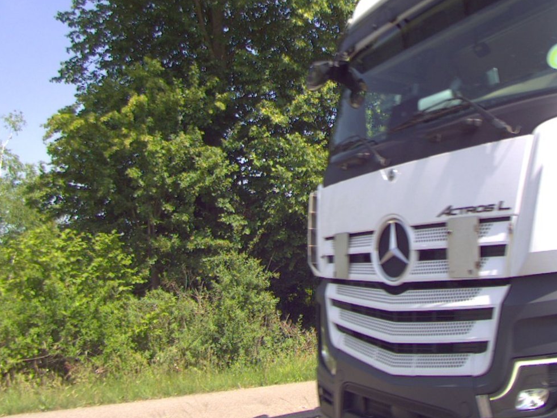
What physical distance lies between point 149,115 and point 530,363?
998 centimetres

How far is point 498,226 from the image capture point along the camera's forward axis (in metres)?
4.06

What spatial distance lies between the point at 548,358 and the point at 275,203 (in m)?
8.62

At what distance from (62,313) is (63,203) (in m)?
6.35

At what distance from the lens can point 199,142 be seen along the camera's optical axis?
13049mm

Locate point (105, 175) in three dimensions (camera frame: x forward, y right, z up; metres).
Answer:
(11.61, -3.46, 0.63)

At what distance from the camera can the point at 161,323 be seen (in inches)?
421

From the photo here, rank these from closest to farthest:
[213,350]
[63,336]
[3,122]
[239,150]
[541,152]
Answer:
1. [541,152]
2. [63,336]
3. [213,350]
4. [239,150]
5. [3,122]

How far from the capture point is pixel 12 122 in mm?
31746

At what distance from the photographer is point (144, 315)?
33.6 feet

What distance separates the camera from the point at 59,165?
1340 centimetres

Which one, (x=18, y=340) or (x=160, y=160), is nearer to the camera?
(x=18, y=340)

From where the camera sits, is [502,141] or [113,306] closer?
[502,141]

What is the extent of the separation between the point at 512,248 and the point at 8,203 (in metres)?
29.7

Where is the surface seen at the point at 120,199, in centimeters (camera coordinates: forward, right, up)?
(1224, -336, 16)

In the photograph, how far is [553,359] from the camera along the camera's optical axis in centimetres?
358

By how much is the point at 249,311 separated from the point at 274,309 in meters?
0.78

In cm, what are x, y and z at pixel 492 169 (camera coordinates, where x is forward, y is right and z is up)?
(415, 163, 28)

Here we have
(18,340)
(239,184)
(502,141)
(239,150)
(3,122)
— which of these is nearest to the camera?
(502,141)

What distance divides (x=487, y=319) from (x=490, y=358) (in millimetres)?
286

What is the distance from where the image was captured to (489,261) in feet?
13.6

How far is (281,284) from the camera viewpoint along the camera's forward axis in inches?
707

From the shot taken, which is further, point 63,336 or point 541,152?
point 63,336
